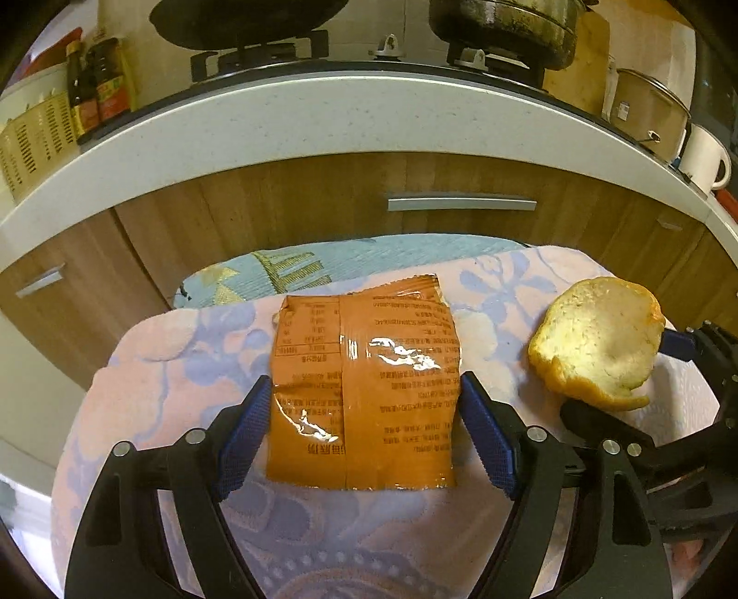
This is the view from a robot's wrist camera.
Okay, how far behind the point at <285, 475> does the cabinets located at <286, 207> sit? I need it in centimeters. Leave out the unit.
10.2
When you look at this photo, can you tell me which of the two, the wrapper located at <364, 396> or the point at <181, 165>, is positioned farther away from the camera that took it?
point at <181, 165>
Which is more close to camera, the point at <211, 295> or the cloth located at <161, 396>?
cloth located at <161, 396>
